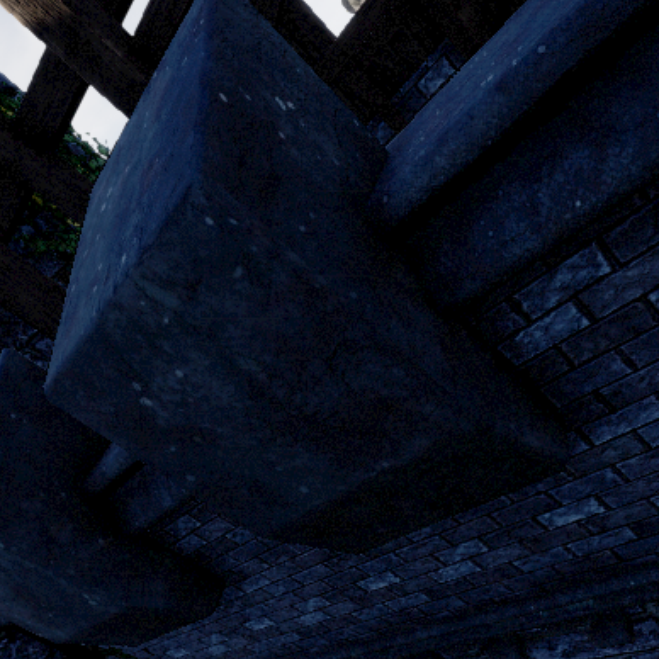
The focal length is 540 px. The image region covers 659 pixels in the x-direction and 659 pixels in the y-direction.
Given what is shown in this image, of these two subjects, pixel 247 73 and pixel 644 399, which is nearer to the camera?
pixel 247 73

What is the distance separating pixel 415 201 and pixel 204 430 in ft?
3.96

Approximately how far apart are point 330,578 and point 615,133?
3.24 meters

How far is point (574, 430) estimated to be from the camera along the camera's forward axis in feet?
7.85

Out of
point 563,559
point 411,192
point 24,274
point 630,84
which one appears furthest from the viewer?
point 24,274

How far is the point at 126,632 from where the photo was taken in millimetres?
4172

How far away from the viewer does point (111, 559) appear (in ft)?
12.1

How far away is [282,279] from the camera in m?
1.68

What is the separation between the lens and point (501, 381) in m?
2.14

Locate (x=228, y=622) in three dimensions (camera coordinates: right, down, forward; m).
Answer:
(-0.89, 2.60, 4.58)

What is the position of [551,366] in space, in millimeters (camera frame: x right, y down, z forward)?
(937, 161, 2229)

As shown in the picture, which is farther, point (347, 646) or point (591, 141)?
point (347, 646)

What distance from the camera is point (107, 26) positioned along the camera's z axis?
386 centimetres

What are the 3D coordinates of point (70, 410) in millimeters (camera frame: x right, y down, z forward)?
(-1086, 355, 2344)

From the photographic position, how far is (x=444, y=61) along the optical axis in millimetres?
5376

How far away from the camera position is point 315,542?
2.72 metres

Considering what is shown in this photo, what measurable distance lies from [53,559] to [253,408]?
240cm

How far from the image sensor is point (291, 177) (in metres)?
1.90

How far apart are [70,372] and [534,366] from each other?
6.17ft

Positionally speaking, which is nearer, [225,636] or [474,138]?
[474,138]

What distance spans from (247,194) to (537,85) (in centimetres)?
93

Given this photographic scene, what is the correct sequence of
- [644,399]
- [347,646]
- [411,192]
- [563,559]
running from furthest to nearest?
[347,646] > [563,559] > [644,399] > [411,192]

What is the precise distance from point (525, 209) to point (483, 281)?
0.91ft
